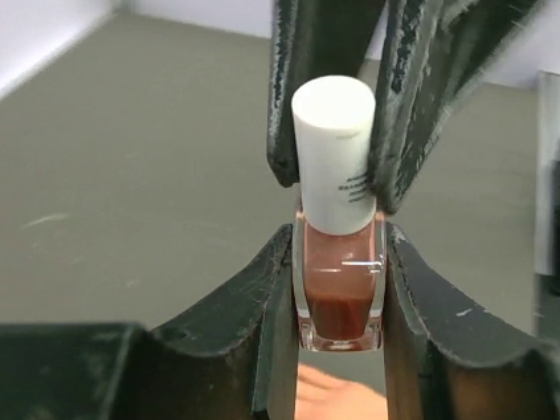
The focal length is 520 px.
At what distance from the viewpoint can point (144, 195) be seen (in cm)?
59.4

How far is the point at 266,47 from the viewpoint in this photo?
2.659ft

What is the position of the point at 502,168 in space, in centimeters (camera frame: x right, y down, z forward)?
(27.2, -4.9, 60.6)

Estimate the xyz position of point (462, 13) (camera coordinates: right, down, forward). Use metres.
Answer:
(0.042, -0.045, 0.113)

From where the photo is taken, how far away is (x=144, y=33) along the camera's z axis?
33.34 inches

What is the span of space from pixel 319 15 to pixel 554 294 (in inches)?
18.62

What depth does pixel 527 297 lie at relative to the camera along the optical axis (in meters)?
0.48

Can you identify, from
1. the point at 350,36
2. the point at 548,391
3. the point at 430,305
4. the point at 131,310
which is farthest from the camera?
the point at 131,310

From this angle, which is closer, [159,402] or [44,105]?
[159,402]

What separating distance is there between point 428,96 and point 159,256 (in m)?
0.47

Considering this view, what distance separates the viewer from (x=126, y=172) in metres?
0.62

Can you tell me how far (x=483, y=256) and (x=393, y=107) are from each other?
1.548 feet

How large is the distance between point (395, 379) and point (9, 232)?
21.84 inches

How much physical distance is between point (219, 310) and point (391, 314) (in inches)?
1.41

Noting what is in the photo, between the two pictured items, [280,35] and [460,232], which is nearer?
[280,35]

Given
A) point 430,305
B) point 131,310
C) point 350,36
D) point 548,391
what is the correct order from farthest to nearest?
1. point 131,310
2. point 350,36
3. point 430,305
4. point 548,391

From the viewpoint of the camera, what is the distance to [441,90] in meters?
0.11

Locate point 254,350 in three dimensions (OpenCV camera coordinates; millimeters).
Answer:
(-3, 19, 74)

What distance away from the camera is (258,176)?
608 mm

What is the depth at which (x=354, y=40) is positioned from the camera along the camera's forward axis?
11.9 cm

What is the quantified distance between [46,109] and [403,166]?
70.4 centimetres

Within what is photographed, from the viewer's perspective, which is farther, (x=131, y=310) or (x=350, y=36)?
(x=131, y=310)

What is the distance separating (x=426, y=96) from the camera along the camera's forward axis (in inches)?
3.94
